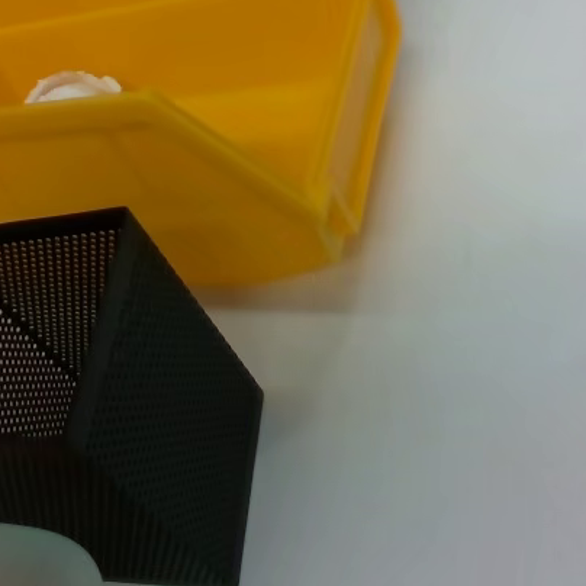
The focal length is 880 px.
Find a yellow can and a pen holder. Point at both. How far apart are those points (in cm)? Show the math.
Yellow can: at (147, 108), depth ≈ 26.4 cm
Pen holder: at (58, 383), depth ≈ 32.8 cm
Offset across the image ≈ 9.9 cm
Depth offset = 32.8 − 26.4 = 6.4 cm
Distance = √(offset across the image² + depth offset²) = √(9.9² + 6.4²) = 11.8 cm
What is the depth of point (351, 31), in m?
0.331
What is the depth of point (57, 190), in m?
0.326
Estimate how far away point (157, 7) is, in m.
0.400
